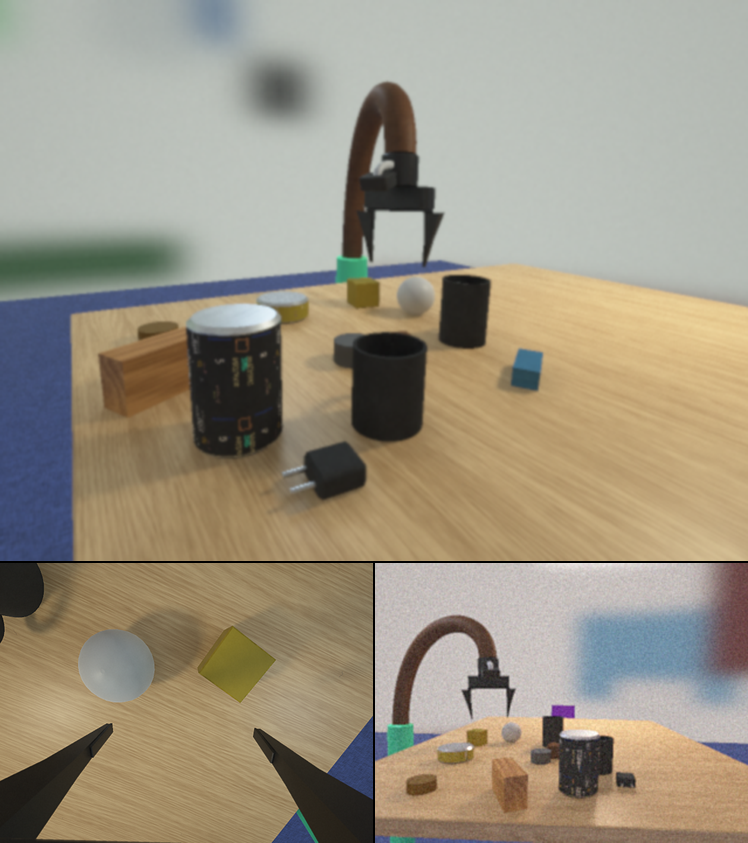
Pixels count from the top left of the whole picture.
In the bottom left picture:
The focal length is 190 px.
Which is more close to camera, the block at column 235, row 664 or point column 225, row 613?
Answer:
block at column 235, row 664
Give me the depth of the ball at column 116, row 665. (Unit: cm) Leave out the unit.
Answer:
14.8
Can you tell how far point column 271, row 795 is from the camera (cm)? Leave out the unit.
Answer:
25.5
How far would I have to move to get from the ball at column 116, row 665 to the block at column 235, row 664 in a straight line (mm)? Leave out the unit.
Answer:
97
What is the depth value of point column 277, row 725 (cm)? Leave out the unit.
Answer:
22.7
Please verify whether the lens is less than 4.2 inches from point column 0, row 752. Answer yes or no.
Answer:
No.
